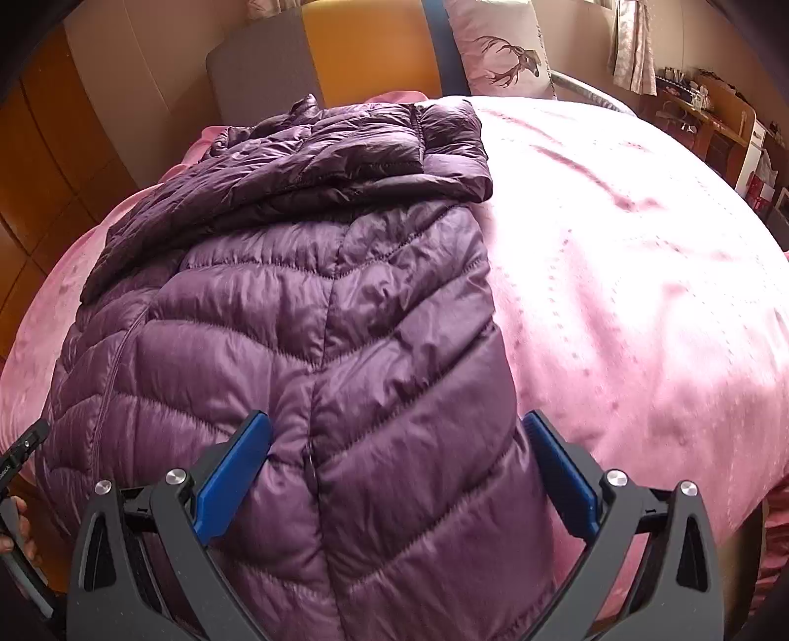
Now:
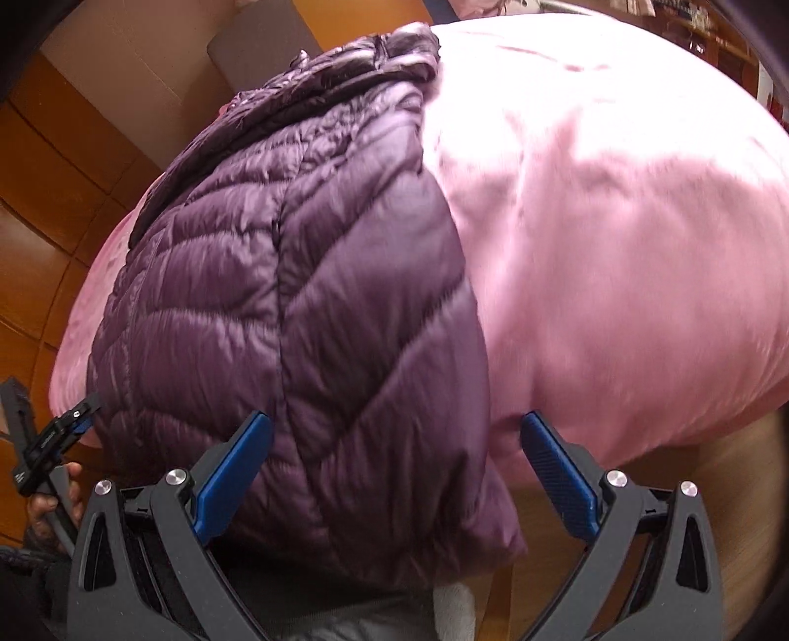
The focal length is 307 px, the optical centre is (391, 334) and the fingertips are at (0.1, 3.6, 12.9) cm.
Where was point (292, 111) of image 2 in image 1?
[301, 200]
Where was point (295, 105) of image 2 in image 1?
[306, 192]
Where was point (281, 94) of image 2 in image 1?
[290, 169]
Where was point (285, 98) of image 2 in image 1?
[294, 177]
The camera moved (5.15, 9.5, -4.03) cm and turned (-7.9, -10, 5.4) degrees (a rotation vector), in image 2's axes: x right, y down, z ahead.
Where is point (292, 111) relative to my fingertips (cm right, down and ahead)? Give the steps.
In image 1: (301, 200)
Lens distortion: too large to triangulate
Depth ≈ 18.2 cm
Right of the camera ≈ -7.7 cm
Down from the camera ≈ -17.3 cm
Offset = (right, down, depth) - fingertips = (-7.7, -17.3, 18.2) - (0.1, 3.6, 12.9) = (-7.8, -20.9, 5.3) cm
Would closing now pinch that exact spot? no
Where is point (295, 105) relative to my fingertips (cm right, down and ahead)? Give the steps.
In image 1: (306, 192)
Lens distortion: too large to triangulate
Depth ≈ 18.0 cm
Right of the camera ≈ -7.5 cm
Down from the camera ≈ -17.7 cm
Offset = (right, down, depth) - fingertips = (-7.5, -17.7, 18.0) - (0.1, 3.6, 12.9) = (-7.6, -21.3, 5.1) cm
Would closing now pinch that exact spot? no
